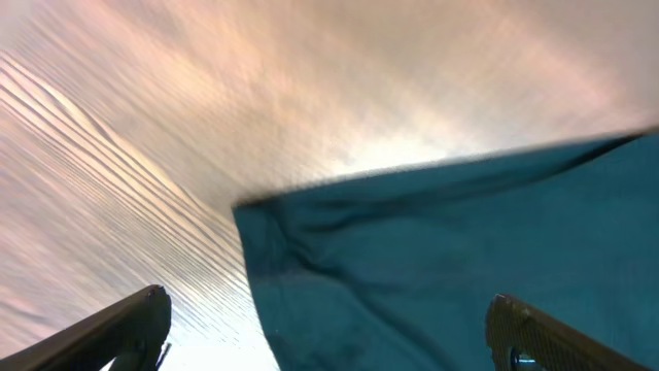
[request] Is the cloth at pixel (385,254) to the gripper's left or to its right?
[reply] right
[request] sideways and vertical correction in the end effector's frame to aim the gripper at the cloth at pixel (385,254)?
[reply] 2 in to the right / 5 in down
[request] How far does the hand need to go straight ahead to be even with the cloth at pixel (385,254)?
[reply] approx. 8 in
